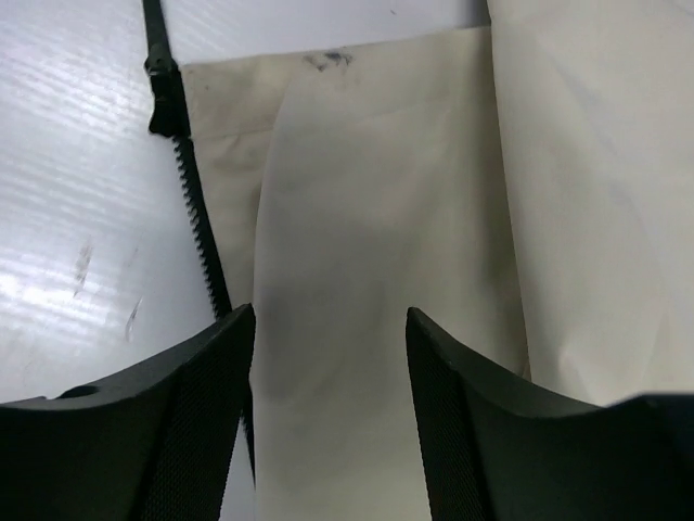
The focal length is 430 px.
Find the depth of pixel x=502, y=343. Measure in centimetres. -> 21.0 centimetres.
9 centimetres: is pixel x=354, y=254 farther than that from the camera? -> Yes.
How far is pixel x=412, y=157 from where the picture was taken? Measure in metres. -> 0.190 metres.
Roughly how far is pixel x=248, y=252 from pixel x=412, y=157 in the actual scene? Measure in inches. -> 3.3 inches.
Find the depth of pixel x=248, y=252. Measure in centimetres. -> 17.7 centimetres.
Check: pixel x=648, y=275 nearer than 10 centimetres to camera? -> No.
